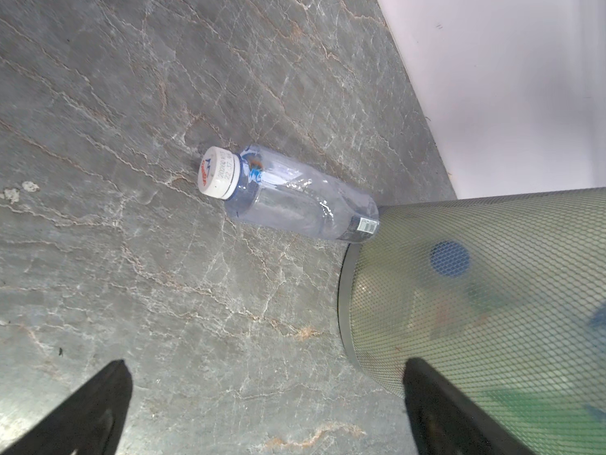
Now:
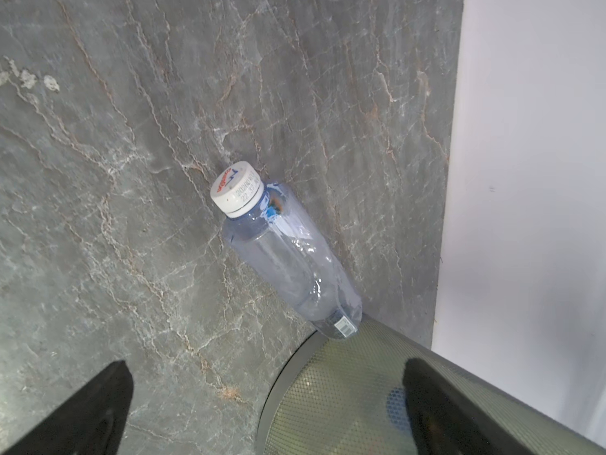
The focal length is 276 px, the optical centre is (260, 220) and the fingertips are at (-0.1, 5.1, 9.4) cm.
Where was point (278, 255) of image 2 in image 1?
[281, 204]
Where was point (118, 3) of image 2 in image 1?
[37, 87]
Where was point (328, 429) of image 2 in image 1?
[397, 310]
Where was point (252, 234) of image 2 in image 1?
[250, 200]
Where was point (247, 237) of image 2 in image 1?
[248, 205]
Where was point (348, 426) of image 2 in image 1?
[411, 299]
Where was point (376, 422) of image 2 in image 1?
[433, 283]
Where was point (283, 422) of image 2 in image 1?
[359, 328]
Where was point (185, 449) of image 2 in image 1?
[296, 392]
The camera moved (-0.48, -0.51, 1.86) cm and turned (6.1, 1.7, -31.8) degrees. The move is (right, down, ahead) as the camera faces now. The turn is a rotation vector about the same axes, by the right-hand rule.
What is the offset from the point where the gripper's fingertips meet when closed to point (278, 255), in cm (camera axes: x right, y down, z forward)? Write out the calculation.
Same point in image 1: (281, 204)
Lens distortion: small, but non-square pixels can throw off triangulation
Depth ≈ 18.3 cm
Right of the camera = (x - centre x) × depth / focal length = (278 - 260) × 18.3 / 276 = 1.2 cm
Down from the camera = (y - centre y) × depth / focal length = (255 - 220) × 18.3 / 276 = 2.3 cm
Offset = (right, down, depth) - fingertips = (1.2, 2.3, 18.3) - (-0.1, 5.1, 9.4) = (1.3, -2.8, 8.9) cm
Would the fingertips close on that exact spot? no
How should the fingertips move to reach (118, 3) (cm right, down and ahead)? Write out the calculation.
Same point in image 1: (37, 87)
Lens distortion: small, but non-square pixels can throw off triangulation
Depth ≈ 14.8 cm
Right of the camera ≈ -7.7 cm
Down from the camera ≈ -10.9 cm
Offset = (right, down, depth) - fingertips = (-7.7, -10.9, 14.8) - (-0.1, 5.1, 9.4) = (-7.6, -16.0, 5.4) cm
Would the fingertips close on that exact spot? no
